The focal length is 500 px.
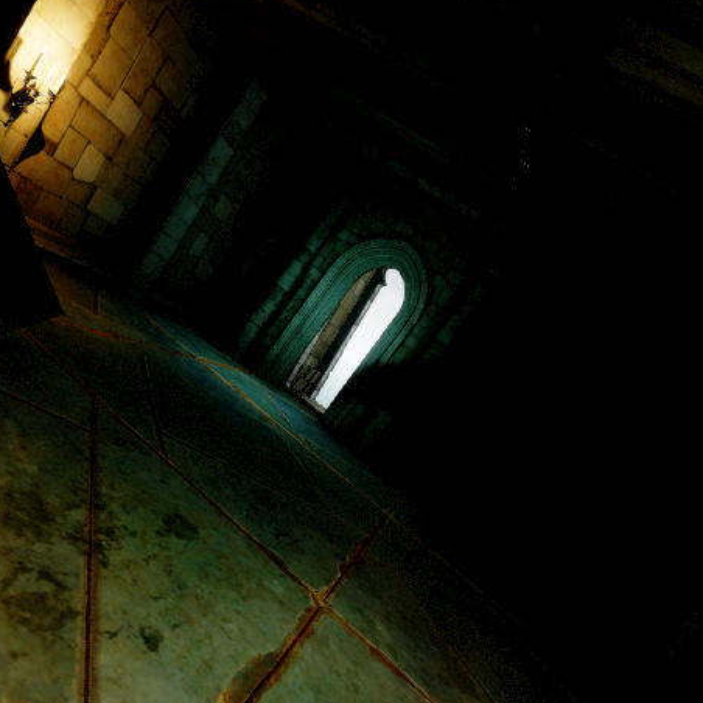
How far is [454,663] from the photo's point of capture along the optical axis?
14.3ft

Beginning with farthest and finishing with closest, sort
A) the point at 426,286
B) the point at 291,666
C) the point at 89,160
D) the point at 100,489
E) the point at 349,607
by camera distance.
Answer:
the point at 426,286, the point at 89,160, the point at 349,607, the point at 100,489, the point at 291,666

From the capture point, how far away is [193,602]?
273 centimetres

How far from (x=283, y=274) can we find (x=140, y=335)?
15.0ft

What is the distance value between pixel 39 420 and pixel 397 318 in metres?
8.58

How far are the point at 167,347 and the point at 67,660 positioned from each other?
21.3ft

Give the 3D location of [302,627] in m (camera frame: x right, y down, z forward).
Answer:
(-0.34, 1.88, 3.24)

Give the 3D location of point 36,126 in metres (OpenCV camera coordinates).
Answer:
(-4.05, -2.86, 6.46)

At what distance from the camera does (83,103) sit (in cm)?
741

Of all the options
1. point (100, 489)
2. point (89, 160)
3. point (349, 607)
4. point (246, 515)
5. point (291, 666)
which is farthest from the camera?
point (89, 160)

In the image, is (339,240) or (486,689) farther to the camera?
(339,240)

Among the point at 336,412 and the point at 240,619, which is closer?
the point at 240,619

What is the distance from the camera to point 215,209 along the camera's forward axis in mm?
11289

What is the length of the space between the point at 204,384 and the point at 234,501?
3.37m

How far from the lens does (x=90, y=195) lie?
826cm

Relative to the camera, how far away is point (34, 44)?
598 centimetres

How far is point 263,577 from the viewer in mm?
3484

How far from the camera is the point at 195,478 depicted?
4231mm

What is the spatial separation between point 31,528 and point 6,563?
0.31 metres

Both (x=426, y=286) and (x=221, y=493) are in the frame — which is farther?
(x=426, y=286)

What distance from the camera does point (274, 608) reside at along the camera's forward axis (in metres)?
3.22

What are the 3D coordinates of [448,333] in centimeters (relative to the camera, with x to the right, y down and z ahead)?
(202, -35, 1065)

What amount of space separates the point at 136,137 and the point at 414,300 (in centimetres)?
616
